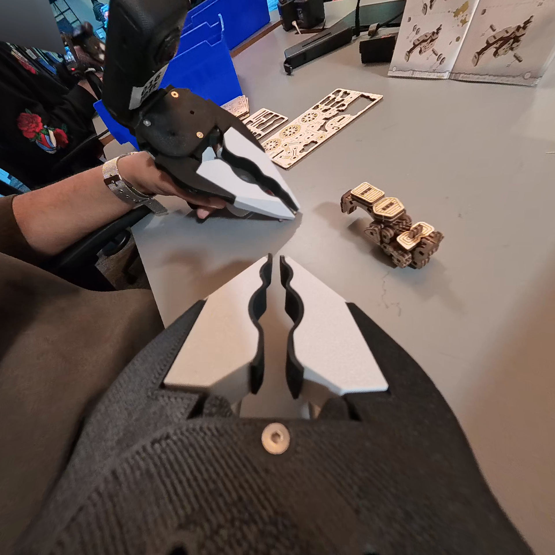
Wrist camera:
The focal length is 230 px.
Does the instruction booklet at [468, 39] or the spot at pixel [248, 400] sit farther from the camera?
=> The instruction booklet at [468, 39] lies farther out.
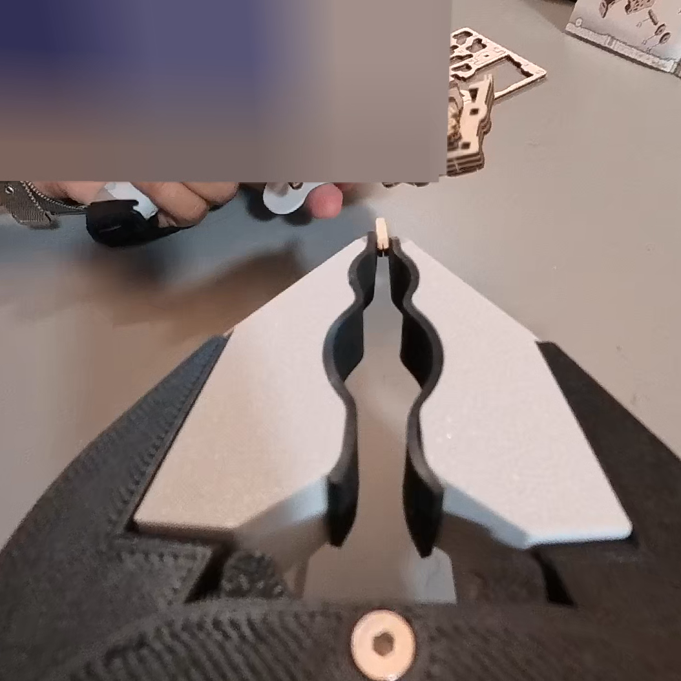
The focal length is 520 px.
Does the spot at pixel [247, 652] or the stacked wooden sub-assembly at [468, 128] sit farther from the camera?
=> The stacked wooden sub-assembly at [468, 128] lies farther out.
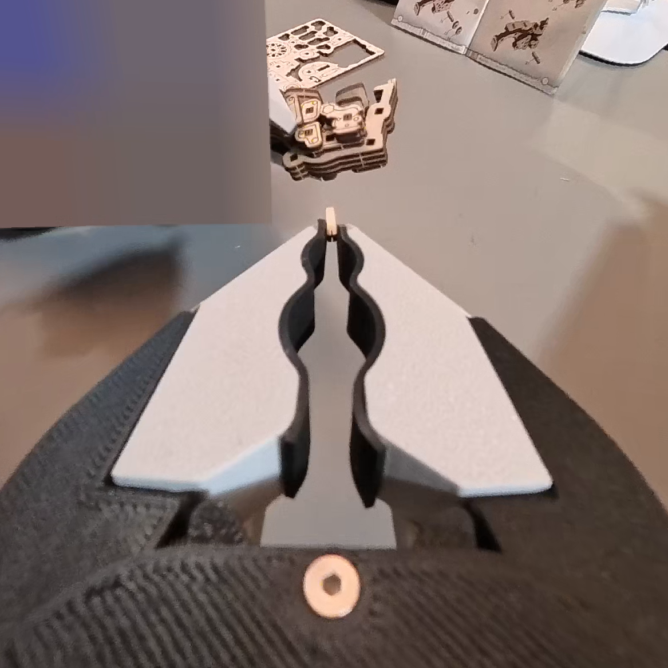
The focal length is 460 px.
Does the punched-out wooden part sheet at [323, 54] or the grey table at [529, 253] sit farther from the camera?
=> The punched-out wooden part sheet lies farther out.
